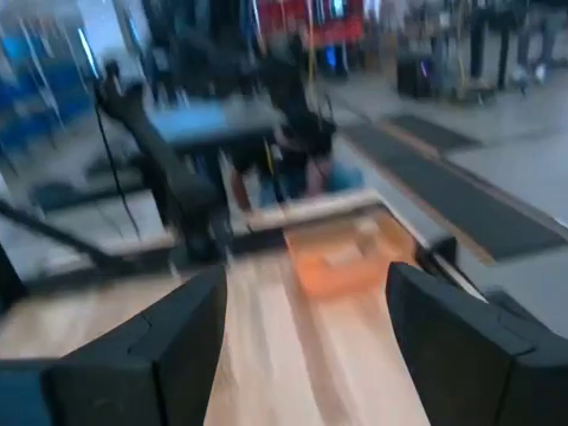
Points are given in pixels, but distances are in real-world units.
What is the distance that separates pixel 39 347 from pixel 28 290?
0.564ft

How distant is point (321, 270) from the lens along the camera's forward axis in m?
0.589

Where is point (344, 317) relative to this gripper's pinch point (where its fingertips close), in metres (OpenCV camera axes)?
(0.082, 0.134, 0.455)

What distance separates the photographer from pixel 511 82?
16.718 ft

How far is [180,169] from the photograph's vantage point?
2.240 ft

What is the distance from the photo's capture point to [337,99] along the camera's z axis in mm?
5805

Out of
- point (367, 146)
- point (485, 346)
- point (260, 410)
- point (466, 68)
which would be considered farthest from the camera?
point (466, 68)

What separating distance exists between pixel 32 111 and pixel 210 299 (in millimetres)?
5274

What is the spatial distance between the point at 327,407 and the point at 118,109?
0.605 m

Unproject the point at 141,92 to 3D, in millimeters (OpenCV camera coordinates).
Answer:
(-273, -230, 722)

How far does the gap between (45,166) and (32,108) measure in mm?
887

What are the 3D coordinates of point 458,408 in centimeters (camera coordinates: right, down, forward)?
(3.3, 3.7, 7.2)

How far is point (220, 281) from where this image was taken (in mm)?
94

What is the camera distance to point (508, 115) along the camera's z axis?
14.113 ft

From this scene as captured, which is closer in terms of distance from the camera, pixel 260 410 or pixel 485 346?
pixel 485 346

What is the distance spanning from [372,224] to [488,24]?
5.510 meters

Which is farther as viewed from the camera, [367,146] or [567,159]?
[367,146]

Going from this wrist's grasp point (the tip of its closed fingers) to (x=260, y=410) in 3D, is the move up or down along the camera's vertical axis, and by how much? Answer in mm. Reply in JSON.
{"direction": "down", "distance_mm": 213}

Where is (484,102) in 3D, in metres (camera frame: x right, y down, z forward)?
(2.530, -1.398, 4.910)

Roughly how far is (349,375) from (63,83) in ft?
17.057

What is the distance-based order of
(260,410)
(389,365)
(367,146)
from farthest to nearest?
1. (367,146)
2. (389,365)
3. (260,410)

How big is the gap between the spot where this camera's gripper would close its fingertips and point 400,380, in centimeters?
41.3

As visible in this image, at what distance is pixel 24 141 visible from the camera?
169.41 inches

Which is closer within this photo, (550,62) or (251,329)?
(251,329)

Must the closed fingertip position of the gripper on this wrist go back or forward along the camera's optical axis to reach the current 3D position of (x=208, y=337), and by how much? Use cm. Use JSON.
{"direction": "back", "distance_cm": 2.4}

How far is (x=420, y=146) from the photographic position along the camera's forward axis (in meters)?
3.845

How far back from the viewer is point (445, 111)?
479.4cm
